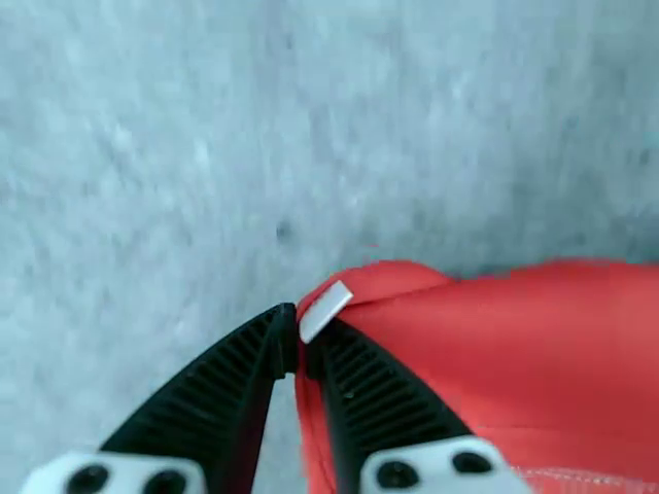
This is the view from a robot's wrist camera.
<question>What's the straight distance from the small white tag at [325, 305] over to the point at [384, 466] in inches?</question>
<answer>2.1</answer>
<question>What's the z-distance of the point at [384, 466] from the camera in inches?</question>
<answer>2.9</answer>
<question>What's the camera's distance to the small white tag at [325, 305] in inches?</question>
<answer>4.9</answer>
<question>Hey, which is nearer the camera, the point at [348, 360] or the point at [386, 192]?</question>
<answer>point at [348, 360]</answer>
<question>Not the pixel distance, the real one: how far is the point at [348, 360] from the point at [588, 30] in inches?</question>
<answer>4.4</answer>
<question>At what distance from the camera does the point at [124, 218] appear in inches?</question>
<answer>6.1</answer>
